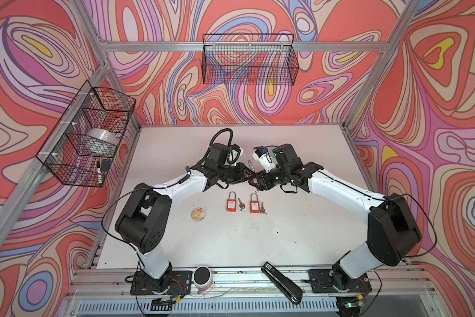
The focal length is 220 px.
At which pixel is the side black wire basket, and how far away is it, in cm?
(83, 148), 73.3 cm
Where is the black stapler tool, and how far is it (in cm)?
(294, 293), 67.5 cm
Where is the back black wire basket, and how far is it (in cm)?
(250, 59), 99.8 cm
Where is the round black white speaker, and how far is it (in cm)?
(202, 275), 71.3 cm
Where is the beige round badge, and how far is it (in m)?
(197, 213), 0.899 m
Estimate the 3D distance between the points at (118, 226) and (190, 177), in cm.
20.7
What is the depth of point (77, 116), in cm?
74.1
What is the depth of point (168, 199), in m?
0.486
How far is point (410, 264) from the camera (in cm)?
83.5
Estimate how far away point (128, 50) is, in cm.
95.4
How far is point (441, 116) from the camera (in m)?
0.709
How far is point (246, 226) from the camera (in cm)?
87.6
